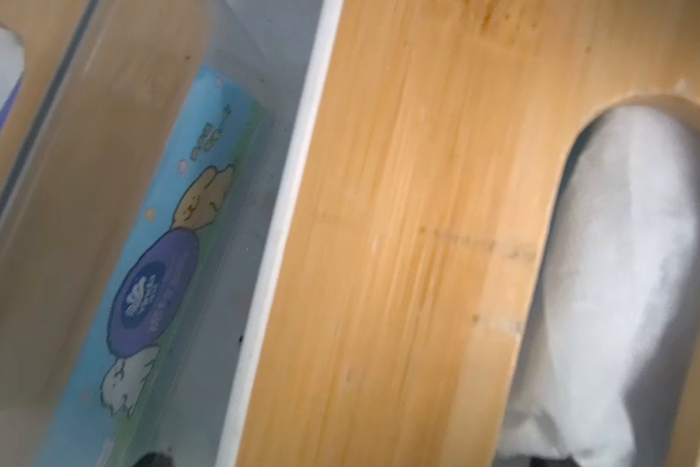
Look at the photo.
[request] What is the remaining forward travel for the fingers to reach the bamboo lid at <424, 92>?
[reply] Estimated 0.024 m.
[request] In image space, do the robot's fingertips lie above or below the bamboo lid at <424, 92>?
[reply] In the picture, the robot's fingertips are below the bamboo lid at <424, 92>.
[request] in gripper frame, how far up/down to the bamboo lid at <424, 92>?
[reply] It's 0.061 m up in the gripper's frame.
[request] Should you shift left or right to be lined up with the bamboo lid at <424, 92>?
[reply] Going by the photo, right.
